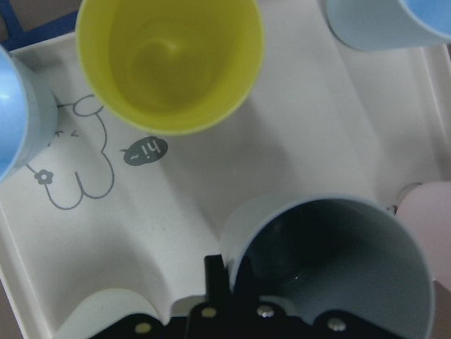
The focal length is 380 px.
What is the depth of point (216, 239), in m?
0.25
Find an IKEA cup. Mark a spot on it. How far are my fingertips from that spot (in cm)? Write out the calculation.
Where the fingertips would meet: pixel (226, 280), depth ~ 16.0 cm
IKEA cup: pixel (170, 29), depth ~ 22.9 cm
Forward = object depth - fingertip depth = 22.9 - 16.0 = 6.9 cm
Right of the fingertips ~ -2.8 cm
Down from the fingertips ~ -12.6 cm
Straight-line distance = sqrt(forward**2 + right**2 + down**2) = sqrt(6.9**2 + (-2.8)**2 + (-12.6)**2) = 14.6 cm
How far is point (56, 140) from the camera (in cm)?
23.3
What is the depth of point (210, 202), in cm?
24.4
